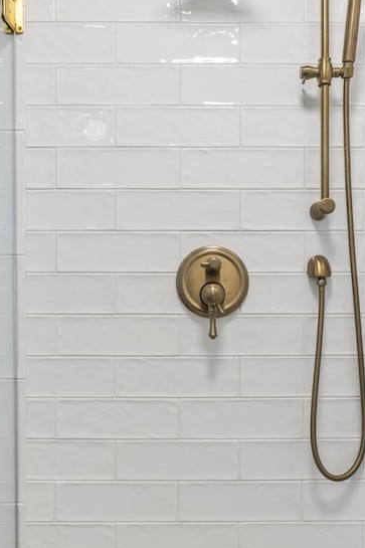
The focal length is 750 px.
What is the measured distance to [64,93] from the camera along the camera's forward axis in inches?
67.3

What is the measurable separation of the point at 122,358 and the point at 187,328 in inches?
6.4

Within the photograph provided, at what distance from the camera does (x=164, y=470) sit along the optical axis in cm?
169

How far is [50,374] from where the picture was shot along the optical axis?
1707 mm

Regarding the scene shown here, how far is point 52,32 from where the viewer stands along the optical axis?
1.71 m

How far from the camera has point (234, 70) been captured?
66.8 inches

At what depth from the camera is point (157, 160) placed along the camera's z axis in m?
1.70

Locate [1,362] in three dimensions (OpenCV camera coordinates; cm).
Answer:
(-39, 19, 161)

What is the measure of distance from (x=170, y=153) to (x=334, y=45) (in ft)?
1.45

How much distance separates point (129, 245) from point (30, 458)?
1.75ft

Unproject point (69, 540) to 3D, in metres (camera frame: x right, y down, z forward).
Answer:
(-0.25, 0.60, 1.69)

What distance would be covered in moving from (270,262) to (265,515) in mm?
572

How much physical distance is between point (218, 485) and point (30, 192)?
79 cm

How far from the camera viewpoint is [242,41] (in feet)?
5.56

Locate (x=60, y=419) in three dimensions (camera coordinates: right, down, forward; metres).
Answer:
(-0.28, 0.33, 1.70)

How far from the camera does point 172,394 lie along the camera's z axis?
1.69 m

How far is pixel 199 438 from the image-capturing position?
169cm

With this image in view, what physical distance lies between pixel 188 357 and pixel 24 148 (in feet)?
1.98
